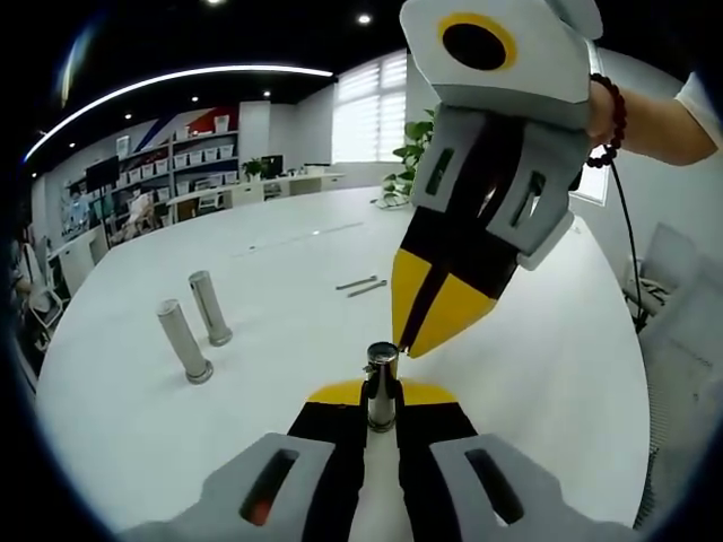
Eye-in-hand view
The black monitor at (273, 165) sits 119.5 in from the camera.
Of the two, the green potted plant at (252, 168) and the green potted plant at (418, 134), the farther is the green potted plant at (252, 168).
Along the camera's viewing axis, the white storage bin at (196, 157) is 126.1 in out.
